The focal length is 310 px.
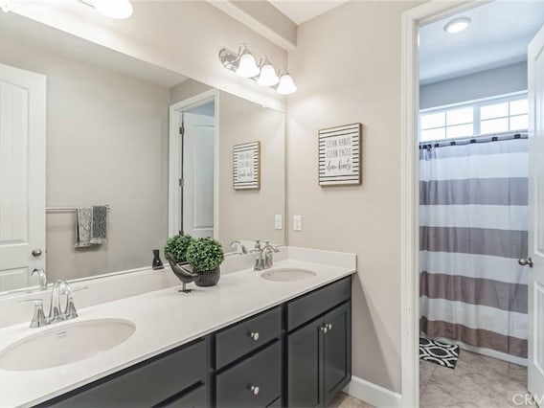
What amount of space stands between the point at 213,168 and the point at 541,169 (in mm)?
1951

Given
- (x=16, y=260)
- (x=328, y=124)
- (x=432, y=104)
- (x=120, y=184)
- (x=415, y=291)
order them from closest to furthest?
(x=16, y=260) < (x=120, y=184) < (x=415, y=291) < (x=328, y=124) < (x=432, y=104)

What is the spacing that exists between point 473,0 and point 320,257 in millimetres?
1678

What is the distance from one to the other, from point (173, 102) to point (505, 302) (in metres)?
2.91

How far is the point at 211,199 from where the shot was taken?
1.90 meters

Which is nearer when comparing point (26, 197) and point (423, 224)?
point (26, 197)

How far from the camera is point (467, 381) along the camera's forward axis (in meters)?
2.24

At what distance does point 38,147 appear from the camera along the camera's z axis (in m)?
1.18

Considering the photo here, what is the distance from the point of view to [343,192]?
6.80 feet

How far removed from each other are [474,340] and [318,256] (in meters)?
1.66

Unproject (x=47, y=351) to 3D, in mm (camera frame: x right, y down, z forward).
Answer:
(-763, 502, 1011)

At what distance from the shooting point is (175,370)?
3.19 feet

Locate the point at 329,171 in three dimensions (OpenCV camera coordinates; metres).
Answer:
(0.39, -0.22, 2.11)

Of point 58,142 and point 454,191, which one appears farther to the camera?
point 454,191

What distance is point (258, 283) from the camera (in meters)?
1.67

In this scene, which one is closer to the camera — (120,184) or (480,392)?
(120,184)

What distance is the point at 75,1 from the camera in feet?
4.08

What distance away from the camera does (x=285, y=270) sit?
2045 millimetres

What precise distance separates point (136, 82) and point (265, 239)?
130 centimetres

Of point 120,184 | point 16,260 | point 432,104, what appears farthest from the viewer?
point 432,104

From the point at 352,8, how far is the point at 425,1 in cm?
45

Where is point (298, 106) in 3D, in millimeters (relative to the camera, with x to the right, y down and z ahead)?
(194, -726, 2310)

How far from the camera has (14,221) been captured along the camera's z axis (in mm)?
1128
